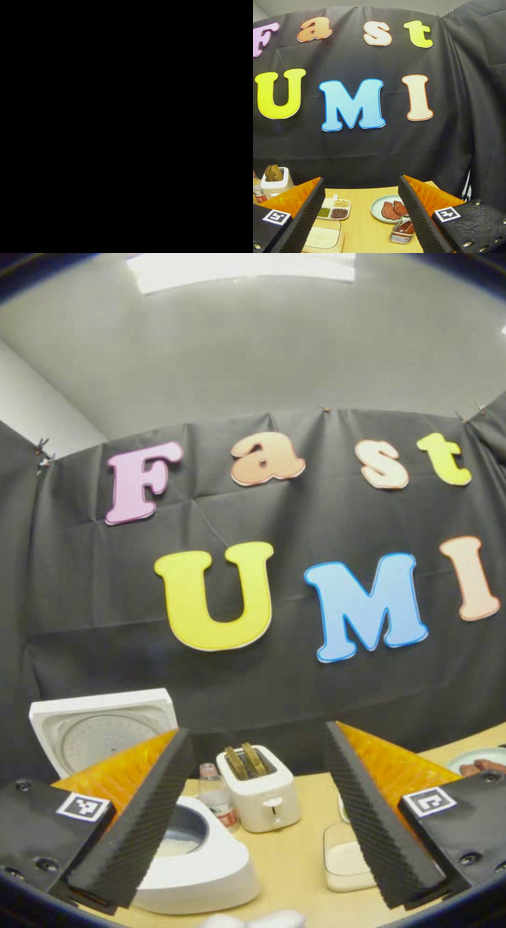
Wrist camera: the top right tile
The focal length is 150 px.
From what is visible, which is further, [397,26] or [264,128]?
[397,26]

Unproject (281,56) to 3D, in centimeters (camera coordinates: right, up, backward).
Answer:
(-56.0, 46.3, -62.4)

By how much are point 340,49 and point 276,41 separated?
1.455 feet

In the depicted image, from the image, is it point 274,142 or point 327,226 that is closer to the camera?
point 327,226

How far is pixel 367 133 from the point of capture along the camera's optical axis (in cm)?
78.4

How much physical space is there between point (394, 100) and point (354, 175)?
0.53 metres

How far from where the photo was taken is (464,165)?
818 millimetres

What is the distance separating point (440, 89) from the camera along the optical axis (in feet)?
2.86

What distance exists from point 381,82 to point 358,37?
1.173 feet

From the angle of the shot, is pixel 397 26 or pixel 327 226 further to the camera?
pixel 397 26

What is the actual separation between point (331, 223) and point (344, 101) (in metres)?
0.65

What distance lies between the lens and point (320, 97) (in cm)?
71.1

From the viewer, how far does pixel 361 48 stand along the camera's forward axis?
74.0 centimetres

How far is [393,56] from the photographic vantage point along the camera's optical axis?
2.594 ft

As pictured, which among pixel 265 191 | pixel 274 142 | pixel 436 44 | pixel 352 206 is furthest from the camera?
pixel 436 44

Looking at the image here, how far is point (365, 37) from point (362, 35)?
2.5cm

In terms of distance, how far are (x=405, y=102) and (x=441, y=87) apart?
28.9cm

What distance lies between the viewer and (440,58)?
872 mm

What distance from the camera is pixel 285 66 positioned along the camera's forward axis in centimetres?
64.0

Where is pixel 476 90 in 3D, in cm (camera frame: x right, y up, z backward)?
(62.1, 23.7, -76.0)

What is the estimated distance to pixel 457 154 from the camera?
848 millimetres

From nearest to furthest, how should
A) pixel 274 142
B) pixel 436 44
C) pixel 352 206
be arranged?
pixel 352 206
pixel 274 142
pixel 436 44

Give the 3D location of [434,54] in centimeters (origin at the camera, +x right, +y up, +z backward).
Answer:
(40.5, 55.6, -86.2)
